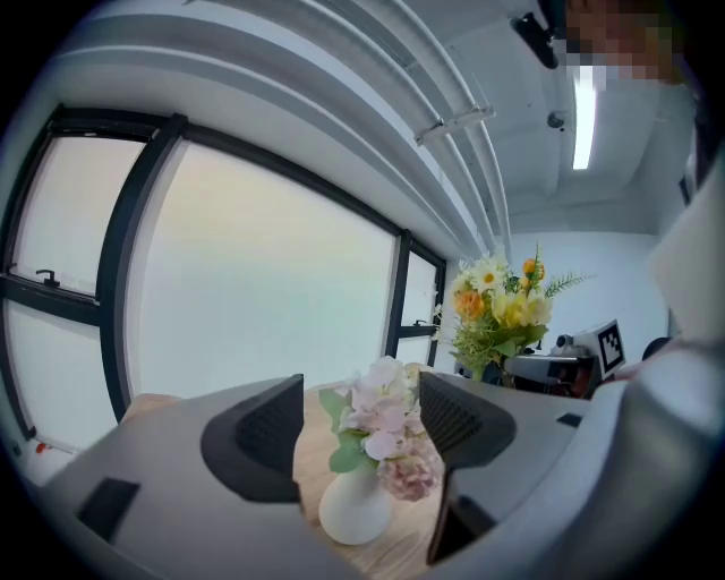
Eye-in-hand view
Input: Distance of pixel 412,263 from the lens?
Output: 158.8 cm.
Input: How far away from the viewer does pixel 240,273 sit?
Output: 67.8 cm.
Input: depth from camera for pixel 215,387
Output: 57.6 cm.
Input: From the camera's viewpoint, is pixel 389,201 closer in than pixel 466,315? Answer yes or no.
Output: No.
Input: How far into the scene is pixel 222,334, counting from the camera?
Output: 62.1 cm.
Input: What's the camera's distance to pixel 454,163?
Output: 80.5 cm.
